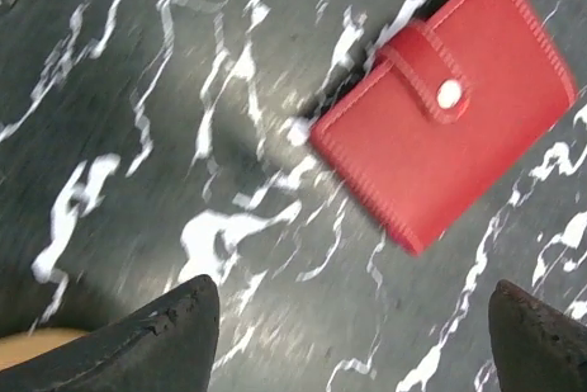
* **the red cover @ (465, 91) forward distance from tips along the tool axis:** 100 mm
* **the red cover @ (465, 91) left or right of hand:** right
